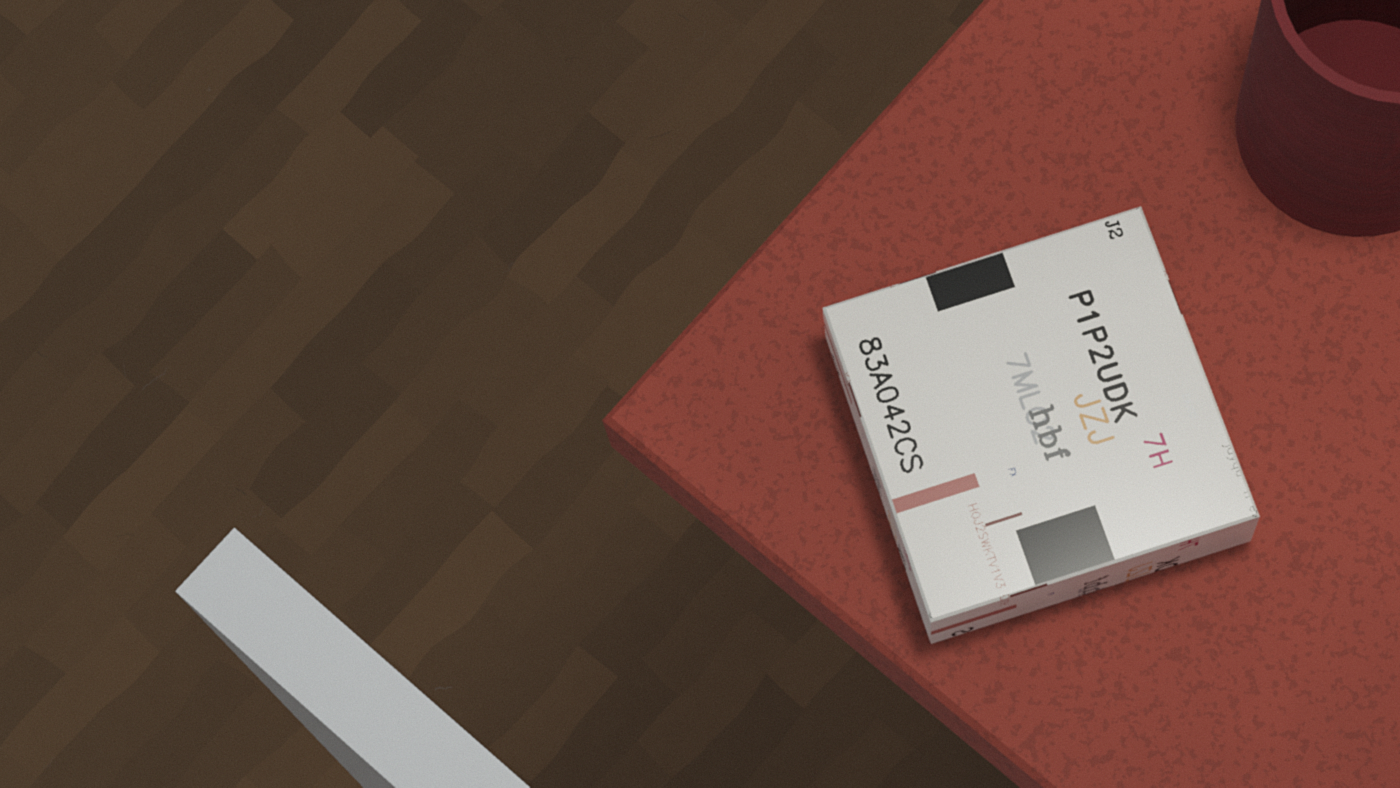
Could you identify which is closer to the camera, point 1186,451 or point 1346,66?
point 1186,451

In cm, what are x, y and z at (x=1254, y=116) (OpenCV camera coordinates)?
(15.1, -7.5, 86.0)

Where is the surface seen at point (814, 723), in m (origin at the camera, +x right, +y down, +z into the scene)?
(0.055, 0.159, 1.525)

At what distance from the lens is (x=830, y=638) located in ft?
5.041

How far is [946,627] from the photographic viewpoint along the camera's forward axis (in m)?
0.843

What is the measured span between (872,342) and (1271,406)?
0.370ft

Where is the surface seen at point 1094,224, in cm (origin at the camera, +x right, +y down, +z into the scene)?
(10.8, -4.6, 86.1)

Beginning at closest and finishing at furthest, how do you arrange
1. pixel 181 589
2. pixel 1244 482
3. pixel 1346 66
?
pixel 181 589 → pixel 1244 482 → pixel 1346 66

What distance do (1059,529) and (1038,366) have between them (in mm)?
46

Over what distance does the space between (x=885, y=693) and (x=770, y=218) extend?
0.252 meters

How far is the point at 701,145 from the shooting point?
1619 millimetres

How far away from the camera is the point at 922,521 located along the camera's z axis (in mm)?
840

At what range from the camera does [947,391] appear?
850mm

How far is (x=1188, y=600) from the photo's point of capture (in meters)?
0.855

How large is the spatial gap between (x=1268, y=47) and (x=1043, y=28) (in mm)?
103

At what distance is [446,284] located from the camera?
1.606 meters

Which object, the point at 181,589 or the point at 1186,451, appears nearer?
the point at 181,589

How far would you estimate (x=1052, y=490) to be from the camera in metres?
0.840

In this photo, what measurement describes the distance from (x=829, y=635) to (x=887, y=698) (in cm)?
4.2

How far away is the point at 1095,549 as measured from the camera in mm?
834

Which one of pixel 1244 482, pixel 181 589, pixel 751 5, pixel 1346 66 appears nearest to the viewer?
pixel 181 589

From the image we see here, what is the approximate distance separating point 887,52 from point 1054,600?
808 mm
